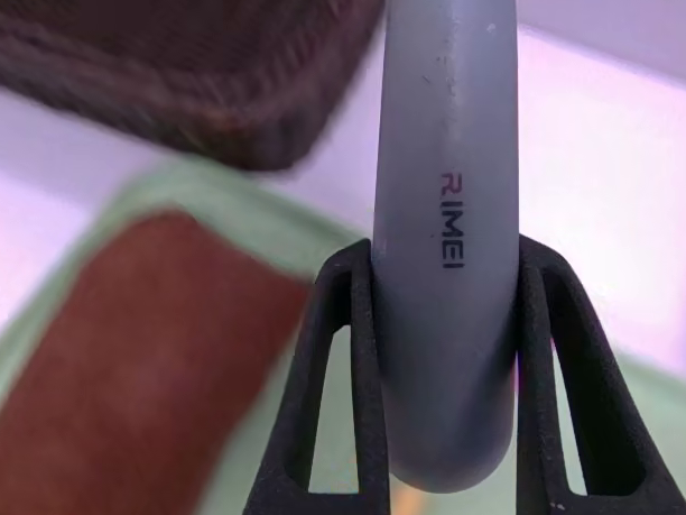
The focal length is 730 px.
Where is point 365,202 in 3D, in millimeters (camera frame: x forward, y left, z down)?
(377, -12, -28)

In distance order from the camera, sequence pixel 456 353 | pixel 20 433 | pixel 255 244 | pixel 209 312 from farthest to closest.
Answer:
pixel 255 244 → pixel 209 312 → pixel 20 433 → pixel 456 353

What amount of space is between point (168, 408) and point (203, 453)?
2.2 cm

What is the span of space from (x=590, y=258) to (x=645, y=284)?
0.092 feet

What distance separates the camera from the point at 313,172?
39.0cm

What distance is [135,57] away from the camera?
0.43 metres

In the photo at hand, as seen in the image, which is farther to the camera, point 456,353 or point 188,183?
point 188,183

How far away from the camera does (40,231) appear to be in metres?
0.38

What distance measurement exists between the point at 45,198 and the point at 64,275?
2.16 inches

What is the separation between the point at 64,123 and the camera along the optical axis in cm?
41.9

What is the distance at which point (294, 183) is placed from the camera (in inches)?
15.21

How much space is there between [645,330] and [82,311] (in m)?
0.24

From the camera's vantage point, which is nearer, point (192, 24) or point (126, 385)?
point (126, 385)

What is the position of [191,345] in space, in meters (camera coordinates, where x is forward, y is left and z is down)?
(0.278, 0.057, 0.033)

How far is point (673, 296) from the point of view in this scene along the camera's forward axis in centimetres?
33.2

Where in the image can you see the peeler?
(445, 115)

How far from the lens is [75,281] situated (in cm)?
29.3

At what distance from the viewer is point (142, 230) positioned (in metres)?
0.30
